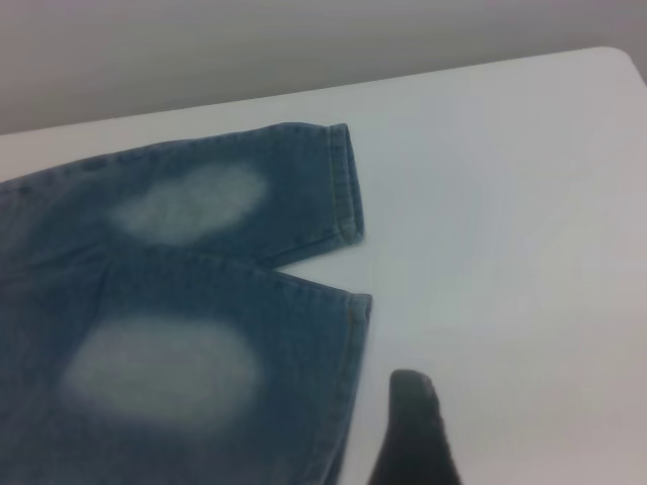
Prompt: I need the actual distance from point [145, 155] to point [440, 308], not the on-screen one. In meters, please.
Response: Approximately 0.390 m

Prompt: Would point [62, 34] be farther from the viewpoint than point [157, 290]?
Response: Yes

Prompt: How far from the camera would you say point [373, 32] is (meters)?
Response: Approximately 0.745 m

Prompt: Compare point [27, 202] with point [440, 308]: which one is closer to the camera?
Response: Point [440, 308]

